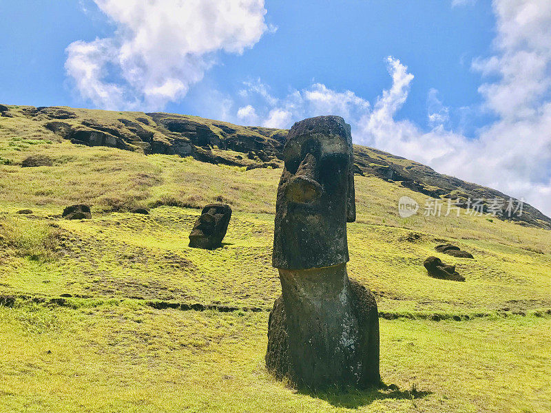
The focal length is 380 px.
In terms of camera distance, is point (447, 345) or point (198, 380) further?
point (447, 345)

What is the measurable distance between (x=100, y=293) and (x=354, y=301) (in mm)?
9572

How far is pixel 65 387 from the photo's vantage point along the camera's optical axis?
6.50 metres

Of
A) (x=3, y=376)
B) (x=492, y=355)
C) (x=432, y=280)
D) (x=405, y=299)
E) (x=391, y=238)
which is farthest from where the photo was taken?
(x=391, y=238)

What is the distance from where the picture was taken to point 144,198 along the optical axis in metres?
32.2

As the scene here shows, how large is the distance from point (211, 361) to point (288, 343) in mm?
2556

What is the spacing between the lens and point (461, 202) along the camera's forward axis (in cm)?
7938

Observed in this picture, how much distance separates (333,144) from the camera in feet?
26.7

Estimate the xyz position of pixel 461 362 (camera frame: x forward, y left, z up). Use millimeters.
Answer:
(9500, -4669, -3924)

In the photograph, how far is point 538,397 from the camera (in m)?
7.18

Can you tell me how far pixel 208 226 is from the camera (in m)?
23.0

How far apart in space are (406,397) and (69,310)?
9.80 metres

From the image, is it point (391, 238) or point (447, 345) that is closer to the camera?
point (447, 345)

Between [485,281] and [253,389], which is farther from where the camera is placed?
[485,281]

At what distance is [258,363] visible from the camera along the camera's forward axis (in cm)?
917

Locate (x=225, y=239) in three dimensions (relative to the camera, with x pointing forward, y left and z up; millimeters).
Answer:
(25594, 3384, -2264)

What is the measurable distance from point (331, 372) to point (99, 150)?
198 feet

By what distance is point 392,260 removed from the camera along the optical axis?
947 inches

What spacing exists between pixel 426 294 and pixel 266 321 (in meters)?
8.85

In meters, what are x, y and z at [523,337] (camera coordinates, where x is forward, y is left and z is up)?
(12.21, -8.03, -4.24)

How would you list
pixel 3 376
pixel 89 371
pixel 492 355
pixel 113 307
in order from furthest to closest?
pixel 113 307 → pixel 492 355 → pixel 89 371 → pixel 3 376

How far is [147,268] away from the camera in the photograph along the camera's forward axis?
1712cm

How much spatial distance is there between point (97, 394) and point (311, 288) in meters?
4.22
